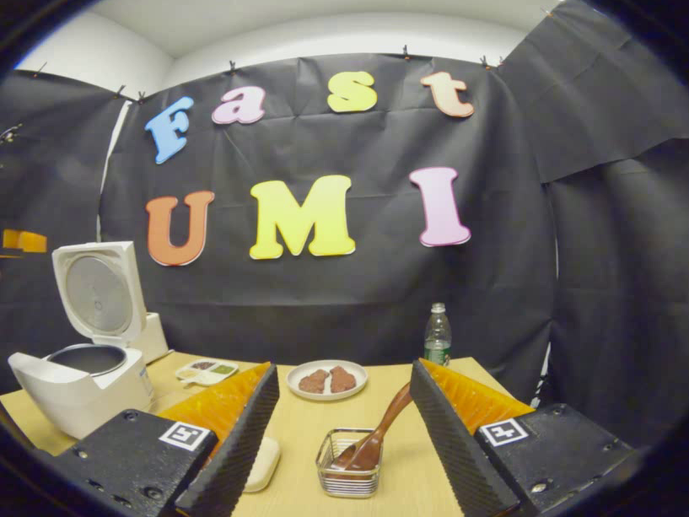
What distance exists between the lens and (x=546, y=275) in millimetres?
776

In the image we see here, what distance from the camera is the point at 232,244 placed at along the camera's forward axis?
2.811 ft

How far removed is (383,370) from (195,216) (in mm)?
841

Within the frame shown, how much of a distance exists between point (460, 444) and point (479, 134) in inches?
40.96

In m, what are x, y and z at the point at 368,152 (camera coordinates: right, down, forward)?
(0.085, -0.413, 0.863)

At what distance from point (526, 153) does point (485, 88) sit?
358 millimetres

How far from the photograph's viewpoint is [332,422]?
42.7cm

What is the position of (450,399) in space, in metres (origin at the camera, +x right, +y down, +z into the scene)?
(0.048, 0.072, 0.100)

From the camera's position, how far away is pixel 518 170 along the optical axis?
2.603ft

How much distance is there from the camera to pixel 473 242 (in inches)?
31.86

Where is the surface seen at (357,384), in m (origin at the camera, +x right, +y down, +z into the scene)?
(0.033, 0.335, 0.574)

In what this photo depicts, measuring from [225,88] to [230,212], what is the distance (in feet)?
2.17

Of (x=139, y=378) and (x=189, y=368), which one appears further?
(x=189, y=368)

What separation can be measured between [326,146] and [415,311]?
0.69m

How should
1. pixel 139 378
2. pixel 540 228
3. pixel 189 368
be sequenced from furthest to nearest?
pixel 540 228 → pixel 189 368 → pixel 139 378

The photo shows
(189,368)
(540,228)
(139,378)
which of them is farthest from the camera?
(540,228)

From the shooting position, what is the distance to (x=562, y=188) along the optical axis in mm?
675

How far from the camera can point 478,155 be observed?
0.80 m

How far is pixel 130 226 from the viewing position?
827 millimetres

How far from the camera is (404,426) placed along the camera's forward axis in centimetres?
39.5

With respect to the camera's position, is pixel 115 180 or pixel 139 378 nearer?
pixel 139 378

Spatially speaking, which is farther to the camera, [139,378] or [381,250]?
[381,250]

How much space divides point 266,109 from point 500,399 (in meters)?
1.13
